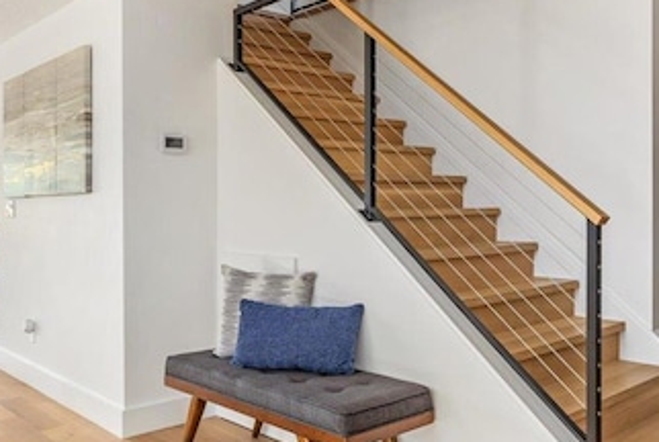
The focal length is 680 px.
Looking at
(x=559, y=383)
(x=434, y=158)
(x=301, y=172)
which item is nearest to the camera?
(x=559, y=383)

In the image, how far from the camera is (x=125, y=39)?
380 cm

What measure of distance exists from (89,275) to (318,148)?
5.20 feet

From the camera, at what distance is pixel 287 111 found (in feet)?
12.6

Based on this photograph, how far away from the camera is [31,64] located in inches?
194

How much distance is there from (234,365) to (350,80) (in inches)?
97.9

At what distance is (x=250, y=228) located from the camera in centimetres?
393

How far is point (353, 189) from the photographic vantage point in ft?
10.9

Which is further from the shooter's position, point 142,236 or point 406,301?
point 142,236

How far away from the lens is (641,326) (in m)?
3.27

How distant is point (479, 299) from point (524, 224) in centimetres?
99

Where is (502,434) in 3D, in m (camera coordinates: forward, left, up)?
(2.49, -0.65, -0.80)

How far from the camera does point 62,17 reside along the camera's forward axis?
4495 millimetres

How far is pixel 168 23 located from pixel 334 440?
256 cm

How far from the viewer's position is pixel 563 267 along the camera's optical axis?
3.64 m

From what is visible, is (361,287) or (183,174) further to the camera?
(183,174)

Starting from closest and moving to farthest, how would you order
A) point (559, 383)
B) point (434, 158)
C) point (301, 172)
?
point (559, 383), point (301, 172), point (434, 158)

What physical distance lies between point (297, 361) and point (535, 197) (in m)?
1.66

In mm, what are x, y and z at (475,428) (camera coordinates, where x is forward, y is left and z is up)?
(2591, -569, -802)

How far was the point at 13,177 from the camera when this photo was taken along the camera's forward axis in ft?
16.7

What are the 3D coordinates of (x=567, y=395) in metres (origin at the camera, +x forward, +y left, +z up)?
(2.80, -1.02, -0.75)

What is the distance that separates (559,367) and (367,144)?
134 centimetres

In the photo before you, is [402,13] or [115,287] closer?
[115,287]
